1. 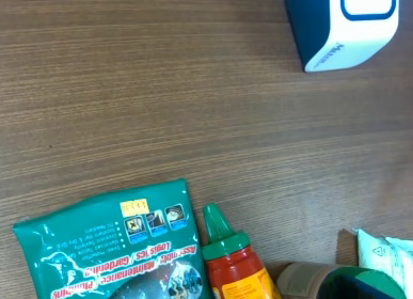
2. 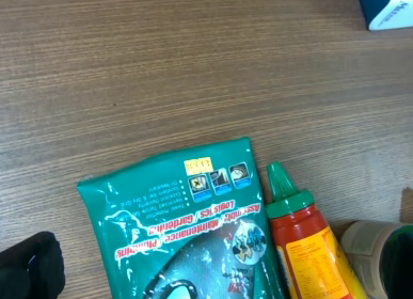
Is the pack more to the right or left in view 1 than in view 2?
Left

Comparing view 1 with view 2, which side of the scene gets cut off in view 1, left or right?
Left

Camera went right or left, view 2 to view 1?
Right

